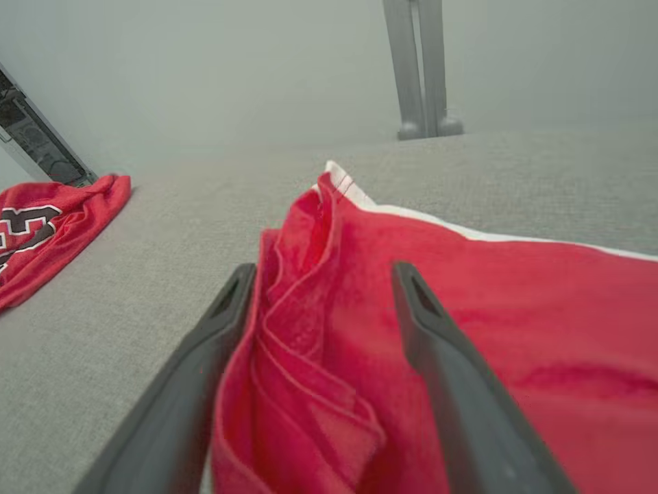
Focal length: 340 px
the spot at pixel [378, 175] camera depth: 282 millimeters
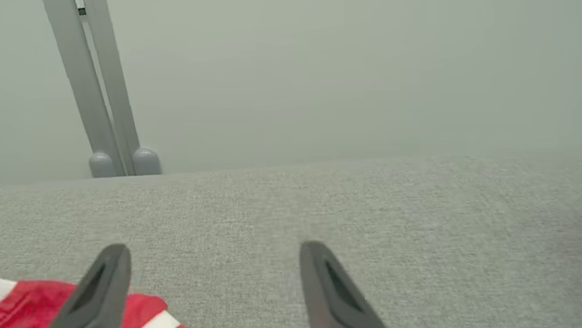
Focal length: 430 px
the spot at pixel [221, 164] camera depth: 650 millimeters
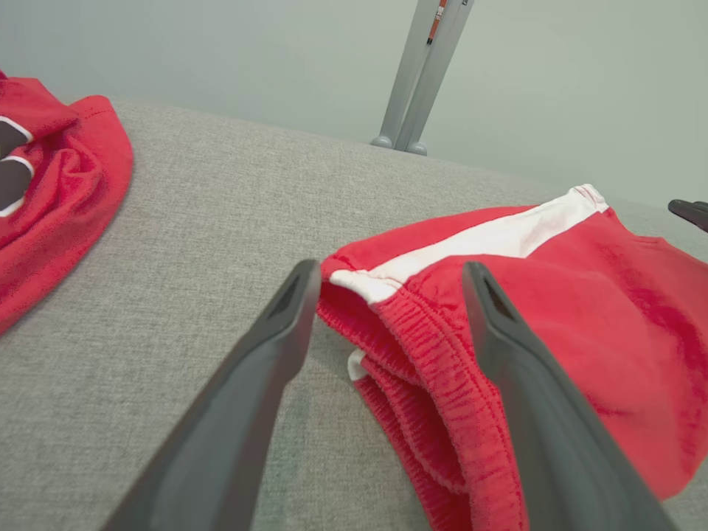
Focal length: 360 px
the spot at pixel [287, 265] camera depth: 196 millimeters
